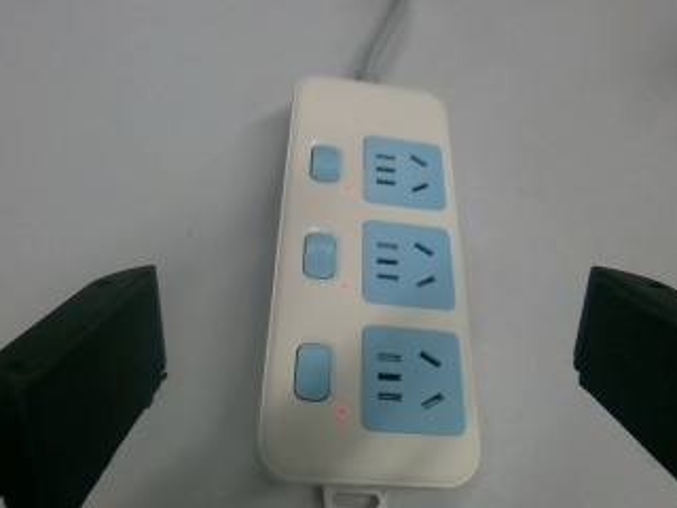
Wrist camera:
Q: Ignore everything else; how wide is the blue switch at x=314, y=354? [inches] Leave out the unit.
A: 0.5
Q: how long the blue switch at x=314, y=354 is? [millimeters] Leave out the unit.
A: 18
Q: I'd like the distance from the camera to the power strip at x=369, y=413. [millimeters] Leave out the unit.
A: 146
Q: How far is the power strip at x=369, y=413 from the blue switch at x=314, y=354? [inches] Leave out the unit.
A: 1.0
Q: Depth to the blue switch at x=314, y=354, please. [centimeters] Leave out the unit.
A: 15.2
